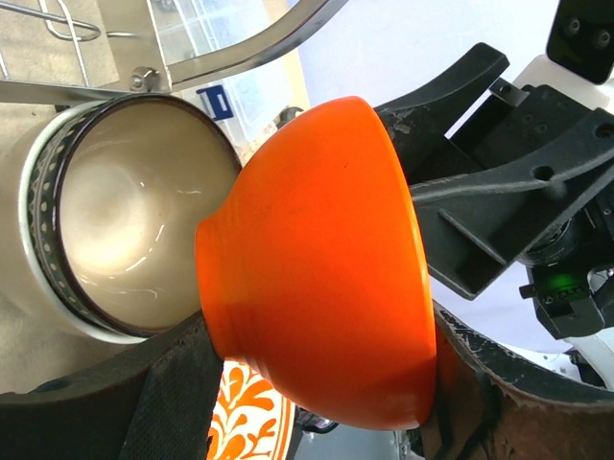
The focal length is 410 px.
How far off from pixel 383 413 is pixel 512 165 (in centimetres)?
11.5

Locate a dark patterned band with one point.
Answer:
[46,224]

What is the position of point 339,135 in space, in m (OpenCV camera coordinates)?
(0.009, -0.024, 0.106)

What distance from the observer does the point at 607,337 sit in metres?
0.325

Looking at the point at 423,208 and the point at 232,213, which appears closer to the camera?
the point at 232,213

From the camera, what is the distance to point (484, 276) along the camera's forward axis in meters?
0.184

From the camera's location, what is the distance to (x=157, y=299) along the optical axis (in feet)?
0.710

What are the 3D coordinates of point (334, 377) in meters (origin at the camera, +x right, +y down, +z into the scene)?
(0.007, 0.036, 0.101)

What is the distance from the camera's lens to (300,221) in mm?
101

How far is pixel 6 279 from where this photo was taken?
17.5 centimetres

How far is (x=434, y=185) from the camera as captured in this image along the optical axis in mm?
156

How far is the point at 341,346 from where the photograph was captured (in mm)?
97

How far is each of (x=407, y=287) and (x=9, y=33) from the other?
0.814ft

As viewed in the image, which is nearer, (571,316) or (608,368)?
(571,316)

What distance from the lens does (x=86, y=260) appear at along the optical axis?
216 millimetres

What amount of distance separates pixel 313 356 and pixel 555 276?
0.251m

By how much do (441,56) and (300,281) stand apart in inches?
23.28

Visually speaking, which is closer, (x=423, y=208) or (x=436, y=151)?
(x=423, y=208)
